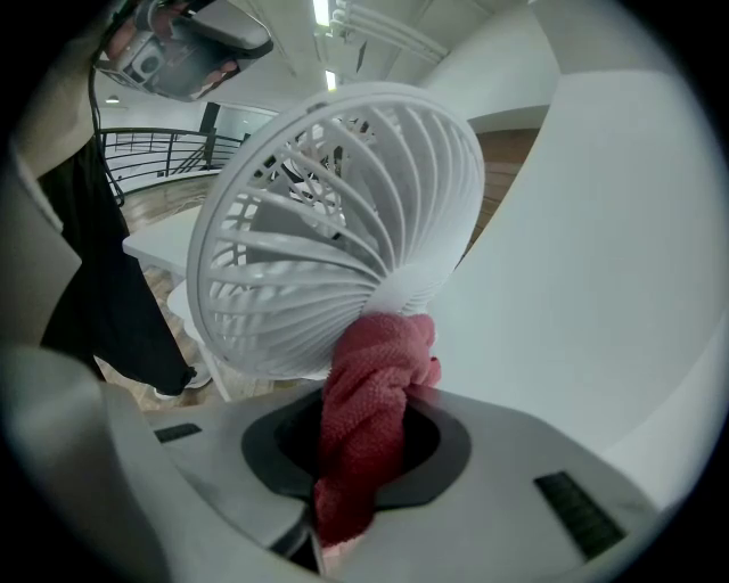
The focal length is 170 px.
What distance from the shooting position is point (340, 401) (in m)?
0.070

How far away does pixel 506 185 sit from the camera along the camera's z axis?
0.433 m

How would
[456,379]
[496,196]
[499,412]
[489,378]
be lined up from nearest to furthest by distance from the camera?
[499,412] → [489,378] → [456,379] → [496,196]

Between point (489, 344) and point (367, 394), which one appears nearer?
point (367, 394)

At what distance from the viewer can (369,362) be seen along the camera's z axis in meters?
0.076

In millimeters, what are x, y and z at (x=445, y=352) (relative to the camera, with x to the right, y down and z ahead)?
(166, 122, 311)

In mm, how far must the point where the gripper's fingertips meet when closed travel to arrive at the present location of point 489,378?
245

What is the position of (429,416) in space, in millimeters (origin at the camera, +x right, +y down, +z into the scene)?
(27, 50, 57)

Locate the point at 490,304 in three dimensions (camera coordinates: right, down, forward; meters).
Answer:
(0.220, 0.023, 0.256)

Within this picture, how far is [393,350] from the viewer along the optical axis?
0.261 ft

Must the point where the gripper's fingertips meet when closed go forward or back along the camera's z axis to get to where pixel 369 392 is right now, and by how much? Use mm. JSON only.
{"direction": "back", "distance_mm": 39}

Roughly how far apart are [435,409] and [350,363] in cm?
4.2

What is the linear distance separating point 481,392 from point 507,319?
0.122m

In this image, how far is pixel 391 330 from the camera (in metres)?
0.088

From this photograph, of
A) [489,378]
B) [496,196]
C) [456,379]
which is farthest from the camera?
[496,196]

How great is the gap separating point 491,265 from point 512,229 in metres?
0.079

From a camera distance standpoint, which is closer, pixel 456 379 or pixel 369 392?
pixel 369 392

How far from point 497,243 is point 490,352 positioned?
0.657 ft

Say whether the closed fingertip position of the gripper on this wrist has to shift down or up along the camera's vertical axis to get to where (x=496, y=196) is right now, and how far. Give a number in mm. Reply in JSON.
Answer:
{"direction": "up", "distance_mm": 390}

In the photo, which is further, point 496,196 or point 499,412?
point 496,196

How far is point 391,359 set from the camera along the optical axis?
0.255 feet

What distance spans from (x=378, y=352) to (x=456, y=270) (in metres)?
0.351

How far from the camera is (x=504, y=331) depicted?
0.720 feet

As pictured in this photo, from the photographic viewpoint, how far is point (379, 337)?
0.086m

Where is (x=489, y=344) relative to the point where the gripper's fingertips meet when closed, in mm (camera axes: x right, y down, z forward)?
(213, 34, 129)

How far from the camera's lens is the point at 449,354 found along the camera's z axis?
0.302m
